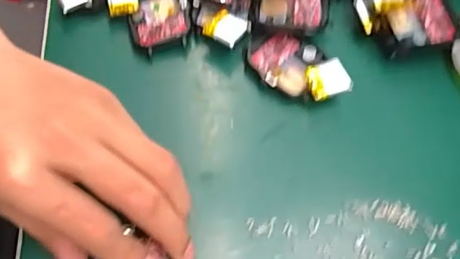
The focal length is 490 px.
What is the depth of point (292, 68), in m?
0.277
